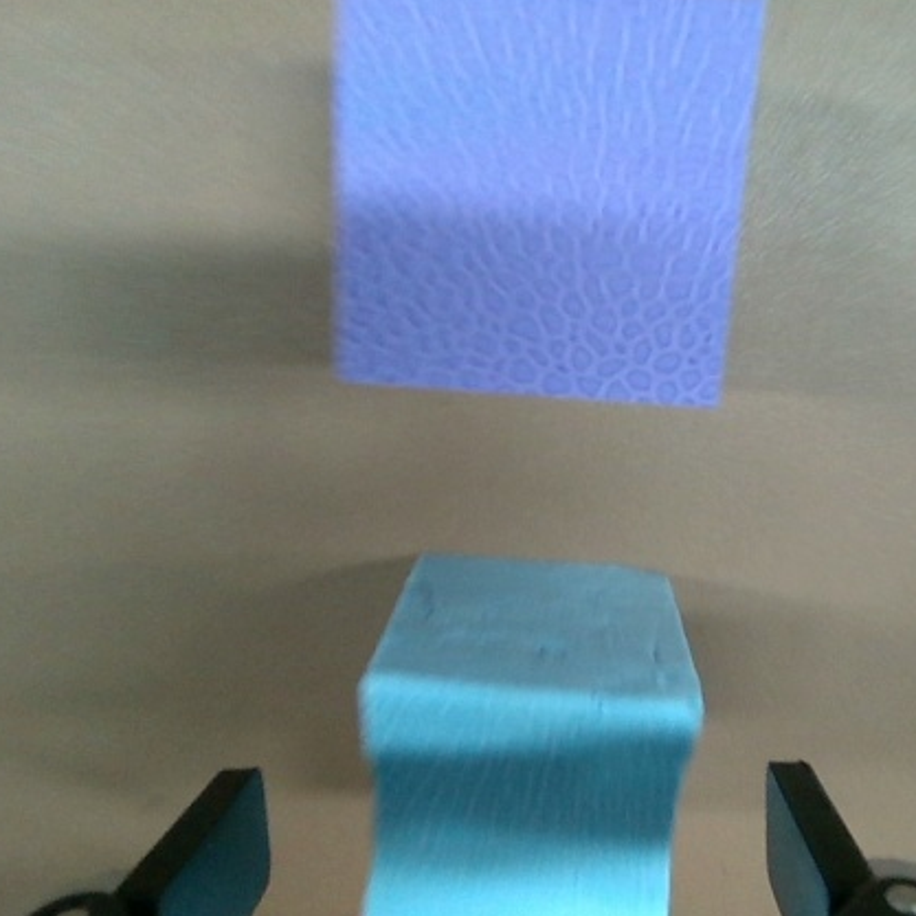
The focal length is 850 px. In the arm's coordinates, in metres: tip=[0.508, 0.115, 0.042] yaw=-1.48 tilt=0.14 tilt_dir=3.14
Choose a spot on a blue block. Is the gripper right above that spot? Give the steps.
Blue block: pixel (532, 712)
Going straight down, the gripper lands at: (518, 785)
Error right in the image ≈ 0.005 m
Error up in the image ≈ 0.029 m
Image right, in the arm's axes = (cos(yaw), sin(yaw)) = (cos(-1.48), sin(-1.48)) = (0.091, -0.996)
Image up, in the arm's axes = (-sin(yaw), cos(yaw)) = (0.996, 0.091)
Move = error right × image right + error up × image up = 0.005 × (0.091, -0.996) + 0.029 × (0.996, 0.091) = (0.029, -0.002) m
Goal = tip + move = (0.508, 0.115) + (0.029, -0.002) = (0.537, 0.113) m
Distance to move = √(0.029² + (-0.002)²) = 0.029 m
Lined up (within 0.02 m)? 0.029 ≥ 0.02, so no
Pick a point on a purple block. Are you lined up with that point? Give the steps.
Purple block: pixel (541, 132)
Going straight down, the gripper lands at: (518, 785)
Error right in the image ≈ 0.008 m
Error up in the image ≈ 0.115 m
Image right, in the arm's axes = (cos(yaw), sin(yaw)) = (cos(-1.48), sin(-1.48)) = (0.091, -0.996)
Image up, in the arm's axes = (-sin(yaw), cos(yaw)) = (0.996, 0.091)
Move = error right × image right + error up × image up = 0.008 × (0.091, -0.996) + 0.115 × (0.996, 0.091) = (0.115, 0.002) m
Goal = tip + move = (0.508, 0.115) + (0.115, 0.002) = (0.623, 0.117) m
Distance to move = √(0.115² + 0.002²) = 0.115 m
Lined up (within 0.02 m)? 0.115 ≥ 0.02, so no
